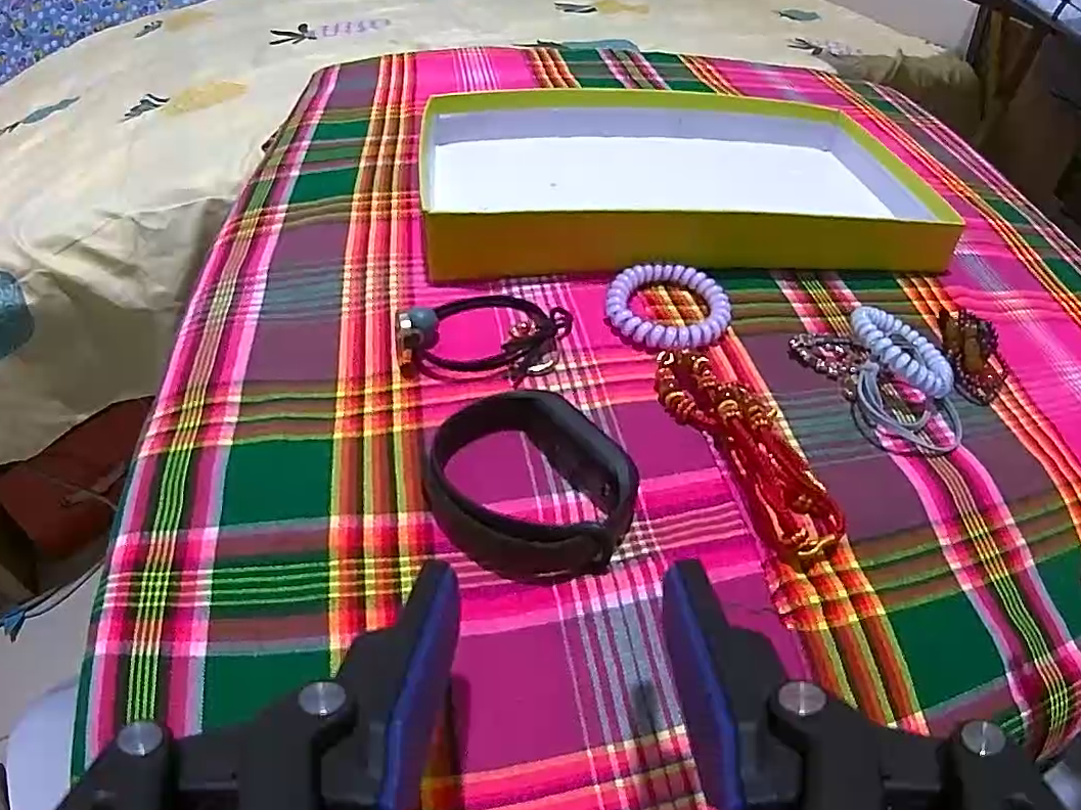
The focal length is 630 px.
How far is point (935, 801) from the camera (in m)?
0.062
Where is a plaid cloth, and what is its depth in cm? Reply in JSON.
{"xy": [273, 527], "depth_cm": 17.5}
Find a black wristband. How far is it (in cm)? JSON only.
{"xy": [524, 550], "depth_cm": 16.8}
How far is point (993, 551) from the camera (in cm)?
18.1
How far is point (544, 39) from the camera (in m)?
0.780
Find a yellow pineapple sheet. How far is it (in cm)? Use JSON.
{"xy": [30, 301], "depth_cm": 40.6}
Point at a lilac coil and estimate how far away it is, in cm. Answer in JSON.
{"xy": [643, 333], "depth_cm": 23.7}
